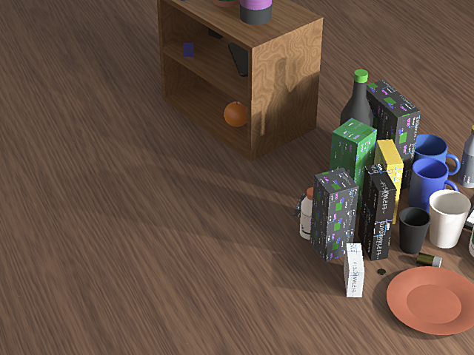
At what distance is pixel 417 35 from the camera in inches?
112.66

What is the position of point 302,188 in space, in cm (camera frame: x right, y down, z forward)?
(15.7, 2.6, 228.3)

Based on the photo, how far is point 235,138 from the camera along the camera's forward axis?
7.934 ft

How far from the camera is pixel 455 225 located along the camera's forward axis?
2.063 meters

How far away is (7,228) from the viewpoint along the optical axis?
7.112 ft

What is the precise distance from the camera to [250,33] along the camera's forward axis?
2.216m

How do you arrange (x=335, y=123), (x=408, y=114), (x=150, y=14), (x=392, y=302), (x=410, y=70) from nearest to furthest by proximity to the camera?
(x=392, y=302), (x=408, y=114), (x=335, y=123), (x=410, y=70), (x=150, y=14)

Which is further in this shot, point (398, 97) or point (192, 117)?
point (192, 117)

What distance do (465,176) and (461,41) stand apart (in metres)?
0.701

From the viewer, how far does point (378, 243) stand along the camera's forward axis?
2.054 metres

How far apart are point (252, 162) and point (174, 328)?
1.906 ft

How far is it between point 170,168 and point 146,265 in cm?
35.0

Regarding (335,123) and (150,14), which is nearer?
(335,123)

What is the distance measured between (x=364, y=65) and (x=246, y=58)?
1.522ft

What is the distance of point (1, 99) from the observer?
2584mm

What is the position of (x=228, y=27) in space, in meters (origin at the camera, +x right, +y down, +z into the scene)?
(-0.020, -0.353, 2.237)

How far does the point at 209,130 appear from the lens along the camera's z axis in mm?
2456
